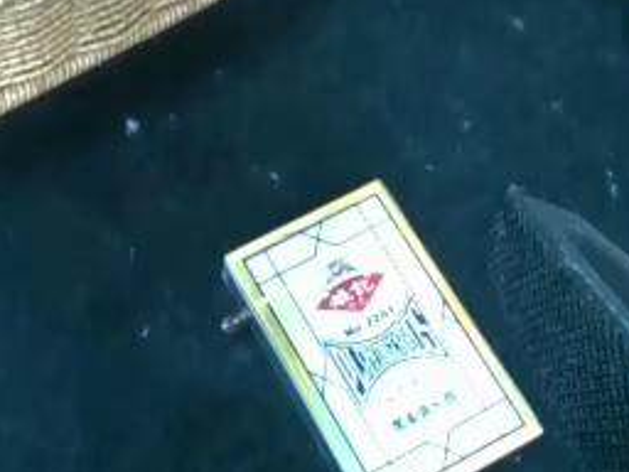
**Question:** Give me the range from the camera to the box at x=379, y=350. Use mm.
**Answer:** ~265 millimetres.

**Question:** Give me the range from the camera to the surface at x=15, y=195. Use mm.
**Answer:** ~277 millimetres.

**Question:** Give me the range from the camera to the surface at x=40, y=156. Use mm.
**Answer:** ~284 millimetres.

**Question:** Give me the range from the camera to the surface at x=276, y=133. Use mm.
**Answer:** ~305 millimetres.

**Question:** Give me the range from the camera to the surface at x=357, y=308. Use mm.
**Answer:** ~268 millimetres.

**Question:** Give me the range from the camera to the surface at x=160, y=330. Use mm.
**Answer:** ~271 millimetres.

